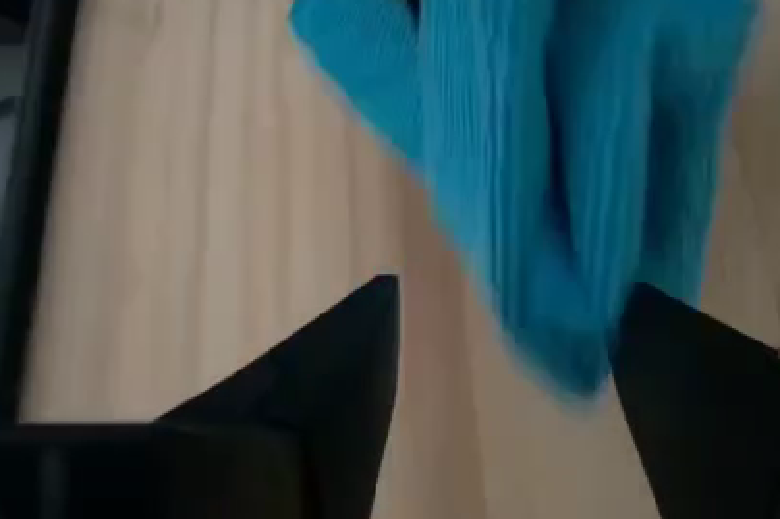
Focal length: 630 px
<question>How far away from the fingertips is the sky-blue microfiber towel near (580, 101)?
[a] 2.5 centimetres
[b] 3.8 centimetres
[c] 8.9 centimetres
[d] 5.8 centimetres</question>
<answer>b</answer>
